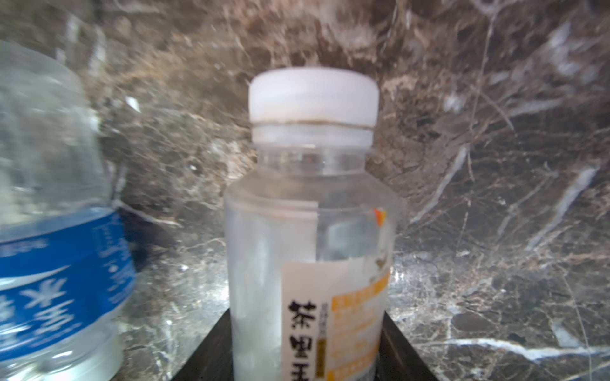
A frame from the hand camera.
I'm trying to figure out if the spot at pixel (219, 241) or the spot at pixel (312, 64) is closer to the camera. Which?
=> the spot at pixel (312, 64)
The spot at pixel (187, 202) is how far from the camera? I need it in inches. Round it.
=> 5 inches
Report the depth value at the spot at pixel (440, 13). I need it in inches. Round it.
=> 4 inches
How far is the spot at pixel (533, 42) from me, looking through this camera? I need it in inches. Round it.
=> 4 inches
